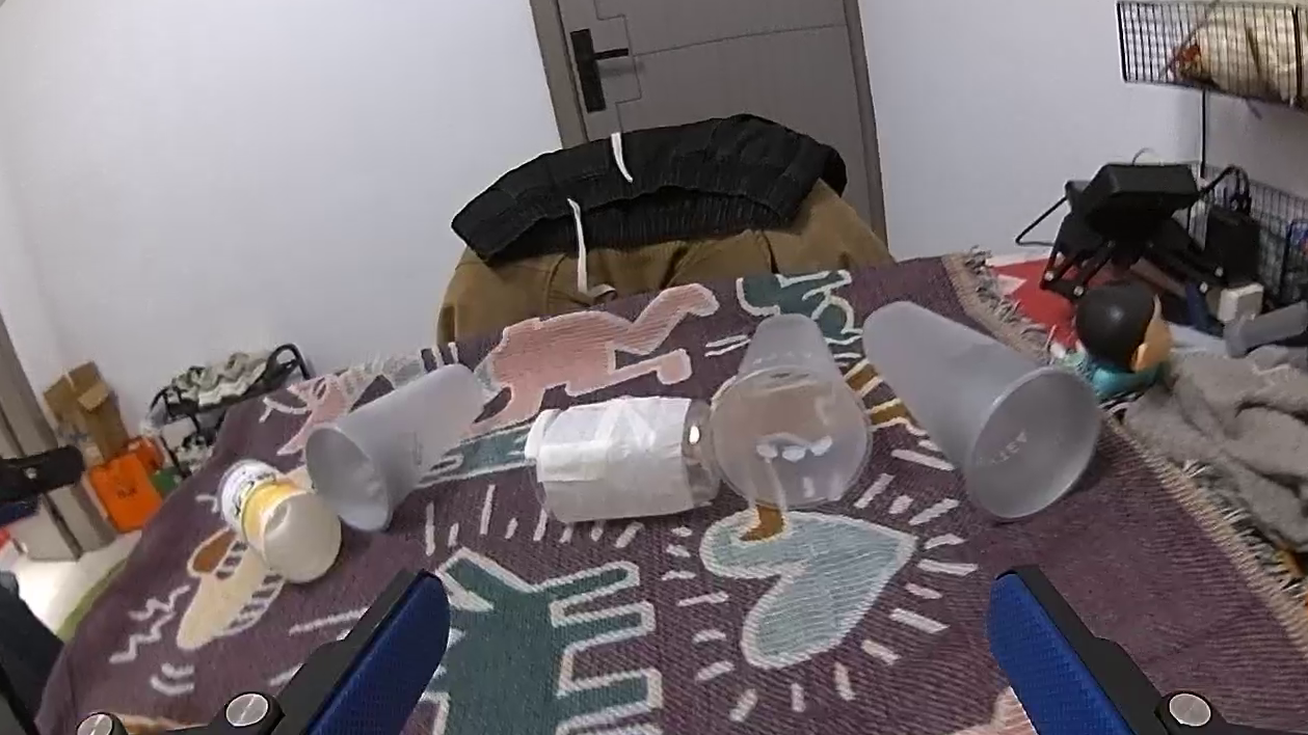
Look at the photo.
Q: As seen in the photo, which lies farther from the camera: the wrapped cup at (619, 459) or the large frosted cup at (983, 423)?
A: wrapped cup
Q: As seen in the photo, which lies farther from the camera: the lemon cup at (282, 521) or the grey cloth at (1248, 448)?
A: lemon cup
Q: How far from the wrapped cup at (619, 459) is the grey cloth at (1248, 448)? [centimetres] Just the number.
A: 36.1
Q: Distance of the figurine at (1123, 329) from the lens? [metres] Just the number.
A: 0.341
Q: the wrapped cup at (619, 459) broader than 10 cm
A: No.
